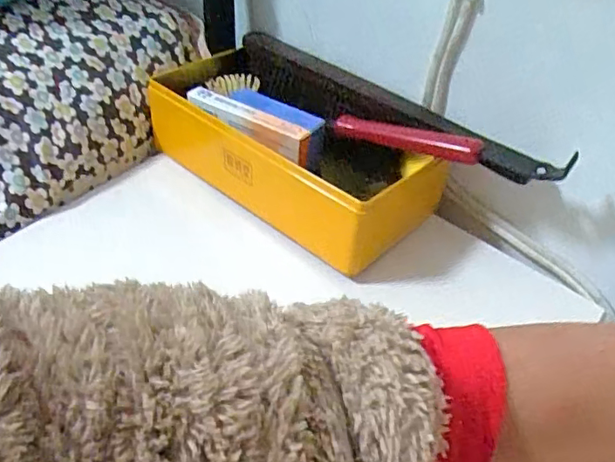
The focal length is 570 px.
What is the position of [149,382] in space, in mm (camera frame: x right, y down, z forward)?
(-46, 44, 167)

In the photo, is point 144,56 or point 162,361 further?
point 144,56

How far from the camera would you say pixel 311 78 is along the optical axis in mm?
620

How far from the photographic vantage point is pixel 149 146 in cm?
63.9

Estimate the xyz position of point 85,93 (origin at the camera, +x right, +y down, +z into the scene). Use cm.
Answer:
(-22.6, -14.0, 58.3)

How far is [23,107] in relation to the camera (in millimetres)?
554

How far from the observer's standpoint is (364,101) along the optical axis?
0.604 metres

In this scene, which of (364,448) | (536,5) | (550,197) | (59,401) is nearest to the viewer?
(59,401)

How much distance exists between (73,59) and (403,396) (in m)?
0.533

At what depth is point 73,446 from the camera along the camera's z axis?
15.2 cm

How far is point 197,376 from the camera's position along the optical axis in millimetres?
171

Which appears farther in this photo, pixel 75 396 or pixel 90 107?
pixel 90 107

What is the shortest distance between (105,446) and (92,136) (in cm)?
48.4

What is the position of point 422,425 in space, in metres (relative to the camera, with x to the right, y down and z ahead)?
(0.038, 0.064, 0.190)

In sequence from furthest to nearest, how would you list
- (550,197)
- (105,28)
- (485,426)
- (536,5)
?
(105,28) → (550,197) → (536,5) → (485,426)

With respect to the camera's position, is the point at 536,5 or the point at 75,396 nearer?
the point at 75,396

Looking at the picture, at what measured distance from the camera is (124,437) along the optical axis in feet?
0.518

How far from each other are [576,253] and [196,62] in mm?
464

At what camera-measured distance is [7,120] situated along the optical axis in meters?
0.547

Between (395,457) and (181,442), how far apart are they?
2.71 inches

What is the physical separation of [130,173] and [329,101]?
231mm

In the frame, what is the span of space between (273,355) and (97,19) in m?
0.553

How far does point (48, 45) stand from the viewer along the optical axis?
587mm
